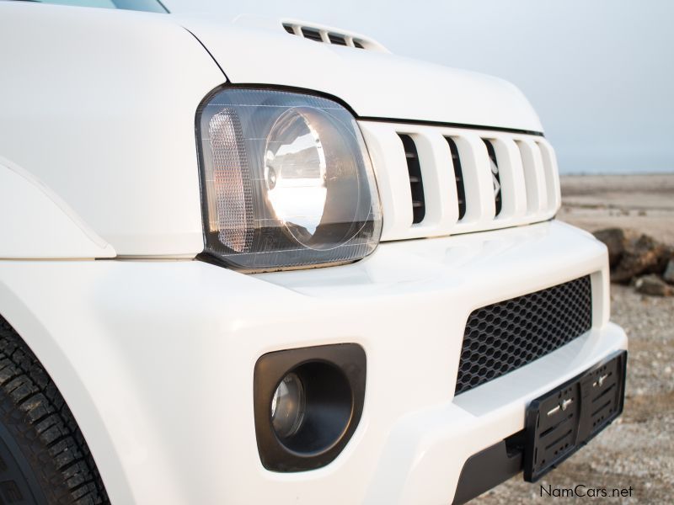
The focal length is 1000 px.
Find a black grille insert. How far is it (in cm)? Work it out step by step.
Pixel: (521, 331)
Edges: (459, 366), (591, 292)
Span in the image = √((591 - 459)² + (366 - 292)²) = 151 px
Actual span ≈ 31.6 cm
Distance from the camera = focal length × actual span / span in the image = 1000 × 31.6 / 151 = 209.3 cm
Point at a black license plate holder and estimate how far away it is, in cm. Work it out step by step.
Pixel: (572, 415)
Edges: (523, 465), (626, 351)
Span in the image = √((626 - 523)² + (465 - 351)²) = 154 px
Actual span ≈ 31.7 cm
Distance from the camera = focal length × actual span / span in the image = 1000 × 31.7 / 154 = 205.8 cm
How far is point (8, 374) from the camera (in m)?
1.680
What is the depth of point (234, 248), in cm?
168.7
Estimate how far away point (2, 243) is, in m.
1.641
